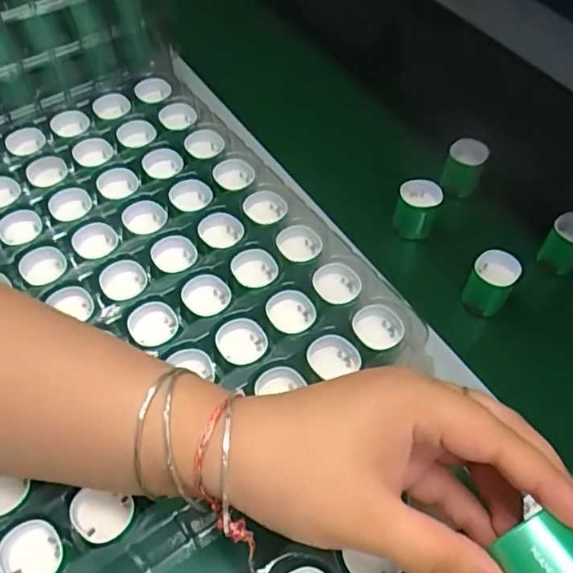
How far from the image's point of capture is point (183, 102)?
17.84 inches

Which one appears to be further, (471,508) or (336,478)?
(471,508)

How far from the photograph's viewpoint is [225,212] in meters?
0.385

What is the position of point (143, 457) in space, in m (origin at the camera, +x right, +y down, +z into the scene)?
(-0.059, 0.071, 0.232)

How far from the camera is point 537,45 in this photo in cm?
108.5

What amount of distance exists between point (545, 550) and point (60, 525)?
214 mm

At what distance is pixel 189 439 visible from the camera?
0.743ft

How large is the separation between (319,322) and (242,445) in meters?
0.122

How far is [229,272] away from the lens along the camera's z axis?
0.359m

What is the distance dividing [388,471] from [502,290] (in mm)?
213

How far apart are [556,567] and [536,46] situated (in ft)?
3.650

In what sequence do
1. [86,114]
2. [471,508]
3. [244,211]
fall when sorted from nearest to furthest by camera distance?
[471,508] → [244,211] → [86,114]

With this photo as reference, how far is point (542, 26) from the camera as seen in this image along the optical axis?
3.475 ft

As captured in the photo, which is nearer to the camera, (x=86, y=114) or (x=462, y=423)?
(x=462, y=423)

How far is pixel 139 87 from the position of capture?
18.16 inches

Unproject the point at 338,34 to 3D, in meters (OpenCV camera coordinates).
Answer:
(0.129, -0.615, 1.419)

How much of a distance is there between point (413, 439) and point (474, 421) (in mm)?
23

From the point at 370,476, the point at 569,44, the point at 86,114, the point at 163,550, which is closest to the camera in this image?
the point at 370,476

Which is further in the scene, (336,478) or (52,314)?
(52,314)

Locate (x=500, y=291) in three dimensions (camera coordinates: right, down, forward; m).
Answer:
(0.143, 0.004, 0.382)

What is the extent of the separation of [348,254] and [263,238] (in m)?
0.056

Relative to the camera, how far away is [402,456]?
212 mm

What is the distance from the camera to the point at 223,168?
413mm
